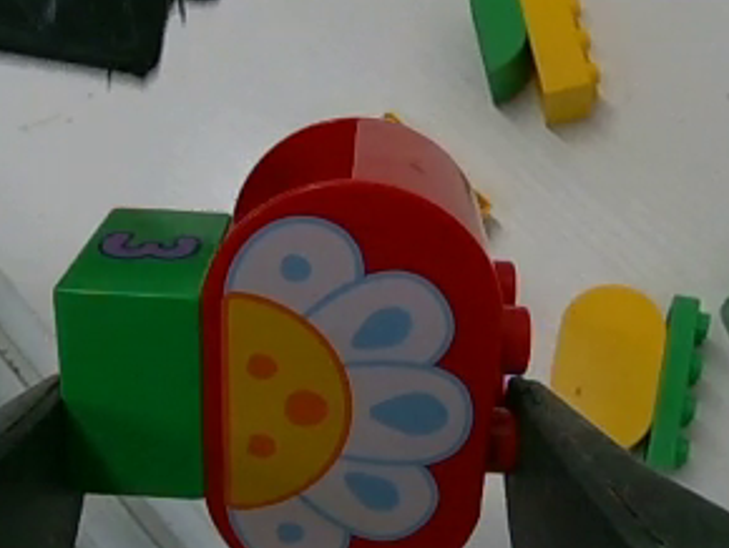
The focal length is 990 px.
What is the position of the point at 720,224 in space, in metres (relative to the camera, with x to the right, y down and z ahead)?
(0.143, -0.020, 0.402)

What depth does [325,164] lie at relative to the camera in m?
0.125

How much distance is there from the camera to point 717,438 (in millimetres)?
379

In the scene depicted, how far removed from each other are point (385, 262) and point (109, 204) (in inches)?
14.24

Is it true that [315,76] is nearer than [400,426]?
No

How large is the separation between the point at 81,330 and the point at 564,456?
6.2 centimetres

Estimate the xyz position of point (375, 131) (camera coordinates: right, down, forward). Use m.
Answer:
(0.001, -0.019, 0.135)

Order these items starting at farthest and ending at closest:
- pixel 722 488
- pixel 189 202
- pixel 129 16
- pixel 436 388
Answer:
1. pixel 189 202
2. pixel 722 488
3. pixel 436 388
4. pixel 129 16

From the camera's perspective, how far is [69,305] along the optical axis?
0.409 feet

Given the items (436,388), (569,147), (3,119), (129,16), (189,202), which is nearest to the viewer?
(129,16)

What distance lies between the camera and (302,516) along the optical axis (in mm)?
135

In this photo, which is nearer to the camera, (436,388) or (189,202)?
(436,388)

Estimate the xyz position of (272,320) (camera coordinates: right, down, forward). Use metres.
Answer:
(-0.011, 0.006, 0.123)

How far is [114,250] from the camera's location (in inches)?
5.27

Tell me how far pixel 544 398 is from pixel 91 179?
37.1 centimetres

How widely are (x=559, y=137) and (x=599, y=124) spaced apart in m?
0.018

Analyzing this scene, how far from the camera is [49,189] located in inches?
18.42

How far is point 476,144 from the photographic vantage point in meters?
0.432

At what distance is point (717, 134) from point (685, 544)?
358 millimetres

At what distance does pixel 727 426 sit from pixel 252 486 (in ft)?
0.957

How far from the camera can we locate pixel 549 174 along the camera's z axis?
422 millimetres

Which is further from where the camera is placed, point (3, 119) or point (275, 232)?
point (3, 119)

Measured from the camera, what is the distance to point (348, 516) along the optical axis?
5.30 inches
